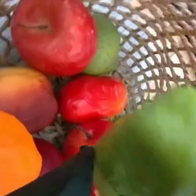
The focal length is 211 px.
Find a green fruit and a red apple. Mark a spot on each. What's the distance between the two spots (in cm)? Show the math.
Green fruit: at (163, 150), depth: about 7.4 cm
Red apple: at (54, 34), depth: about 16.7 cm
Difference across the image: about 10.5 cm
Depth difference = 16.7 - 7.4 = 9.3 cm
Total distance = sqrt(difference across the image^2 + depth difference^2) = sqrt(10.5^2 + 9.3^2) = 14.0 cm
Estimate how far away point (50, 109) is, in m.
0.197
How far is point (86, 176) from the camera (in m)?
0.086
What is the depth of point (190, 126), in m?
0.073
